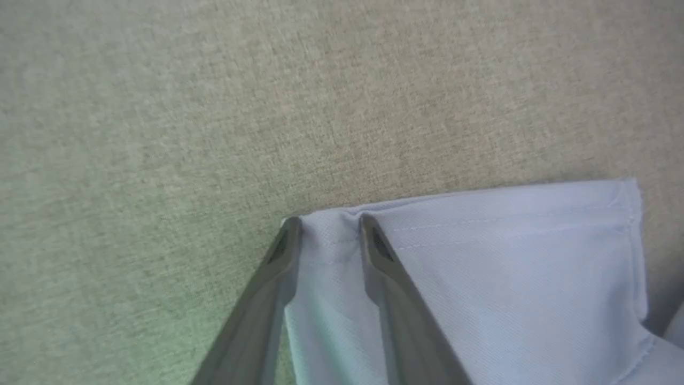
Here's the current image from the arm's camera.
the point at (222, 191) depth value	8.7 cm.
depth at the sleeve at (481, 241)	9.9 cm.
the point at (474, 354) camera range	9.6 cm.
which farther the point at (61, 192) vs the point at (536, 241)	The point at (536, 241).
the point at (329, 185) distance from lens	9.4 cm.
distance camera to the point at (74, 53)	7.9 cm.
the point at (536, 241) / the sleeve at (481, 241) distance	2.4 cm.
3D dist the point at (61, 192) to the point at (474, 354)	15.0 cm.
